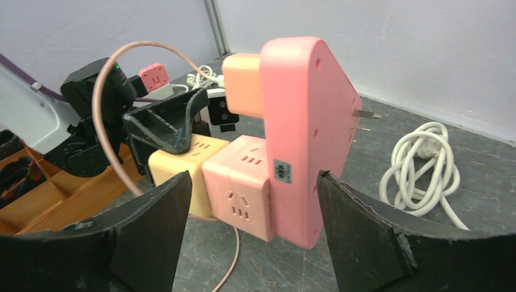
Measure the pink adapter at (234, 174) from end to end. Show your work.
Physical size ≈ 7.2 cm
Opposite edges: (232, 142), (240, 229)
Apparent size = √((240 - 232)² + (229 - 142)²) = 87 px
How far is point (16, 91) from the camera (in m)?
0.285
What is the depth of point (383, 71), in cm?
50.4
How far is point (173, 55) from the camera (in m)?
0.820
